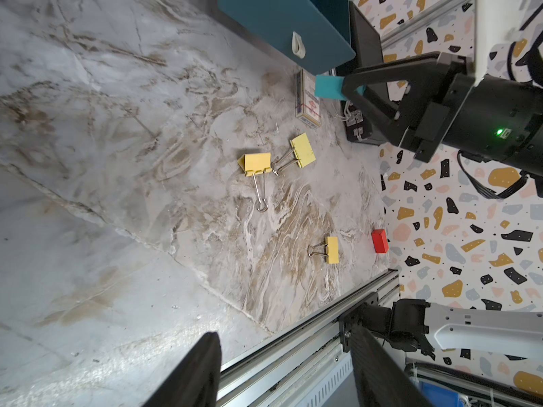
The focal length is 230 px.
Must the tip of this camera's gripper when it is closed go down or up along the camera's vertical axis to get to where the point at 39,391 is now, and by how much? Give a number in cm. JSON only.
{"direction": "down", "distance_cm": 7.4}

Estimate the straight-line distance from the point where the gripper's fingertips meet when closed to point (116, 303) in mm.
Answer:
187

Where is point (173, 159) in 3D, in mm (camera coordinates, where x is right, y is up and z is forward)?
(-107, 44, 260)

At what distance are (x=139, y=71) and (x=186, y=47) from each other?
0.072 metres

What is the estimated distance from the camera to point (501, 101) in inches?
6.53

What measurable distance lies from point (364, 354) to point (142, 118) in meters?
0.268

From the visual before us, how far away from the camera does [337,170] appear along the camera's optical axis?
0.525 m

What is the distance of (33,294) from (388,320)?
546 millimetres

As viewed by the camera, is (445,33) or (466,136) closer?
(466,136)

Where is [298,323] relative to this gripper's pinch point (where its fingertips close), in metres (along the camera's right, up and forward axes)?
(0.040, -0.135, 0.279)

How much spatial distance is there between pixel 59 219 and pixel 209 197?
0.437 feet

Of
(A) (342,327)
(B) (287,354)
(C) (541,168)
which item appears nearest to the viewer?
(C) (541,168)

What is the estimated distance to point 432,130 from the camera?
17.7 centimetres

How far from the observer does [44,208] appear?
187 mm

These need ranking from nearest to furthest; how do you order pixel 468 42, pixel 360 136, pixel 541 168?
pixel 541 168
pixel 360 136
pixel 468 42

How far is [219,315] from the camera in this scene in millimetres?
275

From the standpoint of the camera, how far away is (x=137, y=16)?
0.254m

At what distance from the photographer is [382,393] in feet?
0.197

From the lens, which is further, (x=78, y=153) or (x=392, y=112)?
(x=392, y=112)

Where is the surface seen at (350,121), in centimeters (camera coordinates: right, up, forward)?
(19.7, 18.9, 56.1)

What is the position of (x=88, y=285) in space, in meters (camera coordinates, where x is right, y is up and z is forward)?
(-0.151, -0.064, 0.198)

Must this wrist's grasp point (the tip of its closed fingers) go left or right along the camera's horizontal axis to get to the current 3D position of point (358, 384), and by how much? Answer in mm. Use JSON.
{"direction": "right", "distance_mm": 27}

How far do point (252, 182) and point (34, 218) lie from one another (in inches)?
8.58

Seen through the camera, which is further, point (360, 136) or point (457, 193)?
point (457, 193)

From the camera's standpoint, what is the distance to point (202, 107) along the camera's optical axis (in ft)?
0.965

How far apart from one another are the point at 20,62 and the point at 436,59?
318 millimetres

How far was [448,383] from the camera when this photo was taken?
2.110ft
